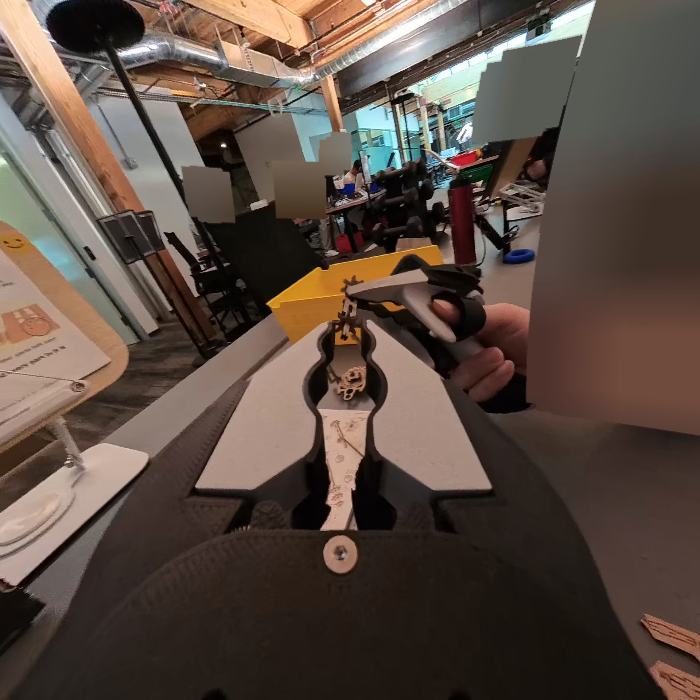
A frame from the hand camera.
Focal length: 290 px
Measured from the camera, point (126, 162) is 4.16 metres away.
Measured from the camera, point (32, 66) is 1.99 metres away.
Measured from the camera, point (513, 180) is 1.19 metres away.
